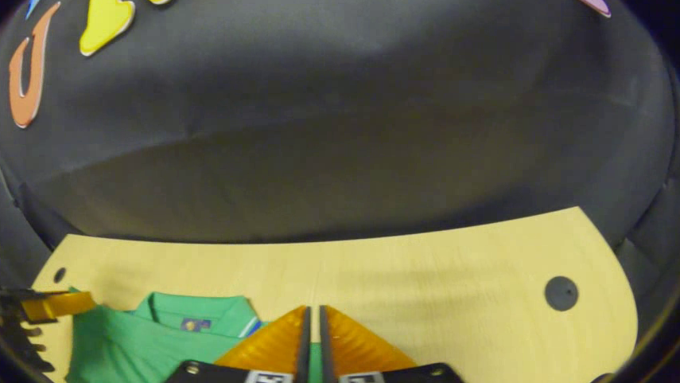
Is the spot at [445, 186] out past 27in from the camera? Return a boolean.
false
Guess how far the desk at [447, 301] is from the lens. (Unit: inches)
9.1in
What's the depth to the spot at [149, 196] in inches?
11.4in
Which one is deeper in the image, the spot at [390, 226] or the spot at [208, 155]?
the spot at [390, 226]
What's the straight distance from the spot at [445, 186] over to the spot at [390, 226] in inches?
3.7in
